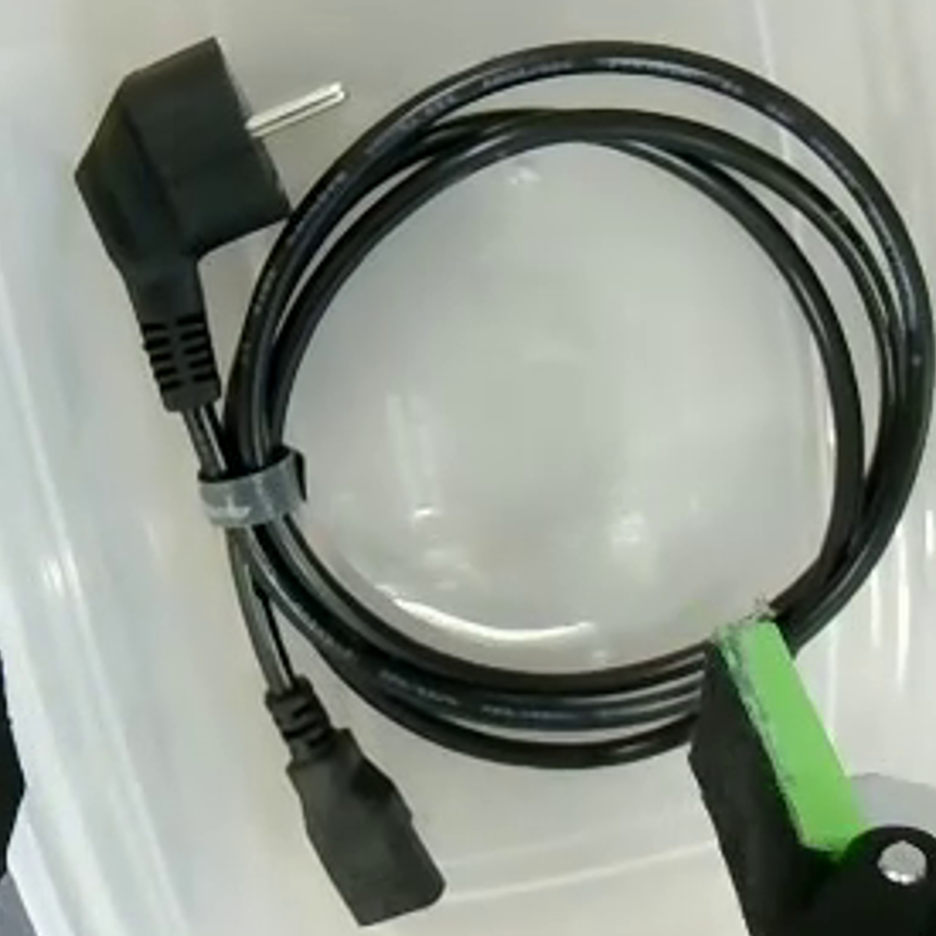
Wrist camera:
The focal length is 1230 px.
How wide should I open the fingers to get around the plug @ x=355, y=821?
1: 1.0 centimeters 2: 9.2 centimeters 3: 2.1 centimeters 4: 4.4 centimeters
3: 2.1 centimeters
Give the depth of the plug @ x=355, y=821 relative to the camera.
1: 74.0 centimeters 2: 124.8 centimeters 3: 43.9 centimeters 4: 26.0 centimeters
4: 26.0 centimeters
